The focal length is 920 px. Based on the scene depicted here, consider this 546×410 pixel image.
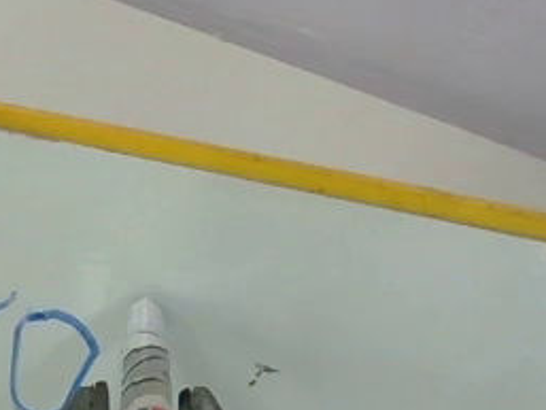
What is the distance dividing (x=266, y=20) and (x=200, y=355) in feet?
1.463

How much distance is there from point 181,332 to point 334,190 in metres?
0.049

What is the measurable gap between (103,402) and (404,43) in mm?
491

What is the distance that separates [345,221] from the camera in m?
0.200

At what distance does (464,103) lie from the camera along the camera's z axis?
0.606 metres

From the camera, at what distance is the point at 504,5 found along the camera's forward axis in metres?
0.552

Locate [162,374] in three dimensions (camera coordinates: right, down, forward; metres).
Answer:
(-0.019, 0.030, 0.158)

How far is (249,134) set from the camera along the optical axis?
58.1 cm

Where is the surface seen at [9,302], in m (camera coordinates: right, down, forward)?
(-0.066, 0.024, 0.222)

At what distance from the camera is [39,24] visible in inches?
25.02

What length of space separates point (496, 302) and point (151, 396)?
0.085 metres

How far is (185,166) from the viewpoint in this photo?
0.676ft

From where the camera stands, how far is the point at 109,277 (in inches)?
8.44

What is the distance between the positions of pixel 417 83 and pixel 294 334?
427 mm

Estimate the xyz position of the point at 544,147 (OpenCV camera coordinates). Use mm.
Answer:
(166, -34, 601)

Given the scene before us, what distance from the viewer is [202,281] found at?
0.686 ft

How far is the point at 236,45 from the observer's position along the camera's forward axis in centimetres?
64.8
